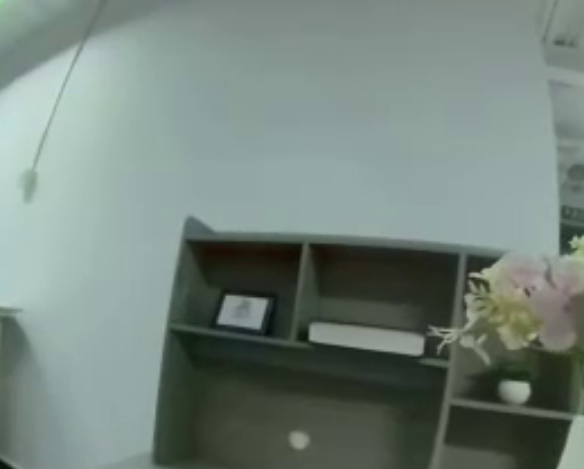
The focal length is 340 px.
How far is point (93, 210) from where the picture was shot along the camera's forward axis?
3.913ft

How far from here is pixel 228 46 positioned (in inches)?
48.99

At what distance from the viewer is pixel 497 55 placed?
2.998 feet

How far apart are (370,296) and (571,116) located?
2.437 ft

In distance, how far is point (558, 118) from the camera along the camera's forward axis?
2.615 ft

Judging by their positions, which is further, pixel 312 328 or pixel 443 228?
pixel 443 228

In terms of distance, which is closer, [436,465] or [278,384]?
[436,465]

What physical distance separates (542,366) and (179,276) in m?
0.834

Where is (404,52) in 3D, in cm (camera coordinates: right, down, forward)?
(31.8, -55.2, 100.0)

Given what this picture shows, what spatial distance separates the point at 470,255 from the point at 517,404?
0.988ft

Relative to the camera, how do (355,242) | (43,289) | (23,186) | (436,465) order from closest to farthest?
(436,465) < (355,242) < (43,289) < (23,186)

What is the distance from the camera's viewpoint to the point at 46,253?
123.4 centimetres

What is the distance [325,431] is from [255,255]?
0.463m

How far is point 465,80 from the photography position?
0.910 m

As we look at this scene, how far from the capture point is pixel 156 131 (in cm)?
120.7

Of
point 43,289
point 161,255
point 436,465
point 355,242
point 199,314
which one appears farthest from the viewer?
point 43,289

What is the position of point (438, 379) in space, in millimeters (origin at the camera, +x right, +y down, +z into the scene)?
(317, 295, 641)

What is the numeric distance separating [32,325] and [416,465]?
143.8 cm

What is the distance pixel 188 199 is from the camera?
1.046 metres

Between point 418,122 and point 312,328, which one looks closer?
point 312,328

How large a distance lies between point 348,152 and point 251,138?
0.972ft

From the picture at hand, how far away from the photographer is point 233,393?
0.769m

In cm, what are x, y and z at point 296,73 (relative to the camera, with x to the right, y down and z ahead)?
(1.1, -50.4, 108.8)
